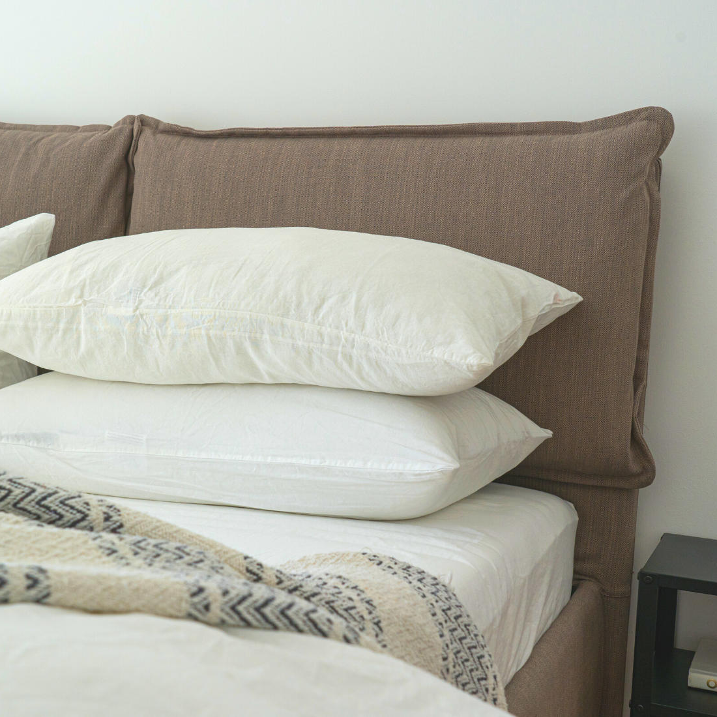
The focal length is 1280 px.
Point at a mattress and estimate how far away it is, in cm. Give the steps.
Position in the image: (442, 543)
Opposite edges: (111, 499), (570, 574)
Span in the image = √((570 - 111)² + (574 - 499)²) = 465 px
Physical span ≈ 53.1 cm
Distance = focal length · physical span / span in the image = 1280 · 53.1 / 465 = 146.2 cm
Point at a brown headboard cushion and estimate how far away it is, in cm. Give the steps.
Position in the image: (474, 212)
Opposite edges: (141, 116), (650, 316)
Span in the image = √((650 - 141)² + (316 - 116)²) = 547 px
Physical span ≈ 74.9 cm
Distance = focal length · physical span / span in the image = 1280 · 74.9 / 547 = 175.3 cm
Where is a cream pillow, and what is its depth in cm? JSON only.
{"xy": [268, 311], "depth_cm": 148.9}
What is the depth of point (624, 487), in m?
1.74
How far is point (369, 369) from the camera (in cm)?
146.0
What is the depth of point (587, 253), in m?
1.71
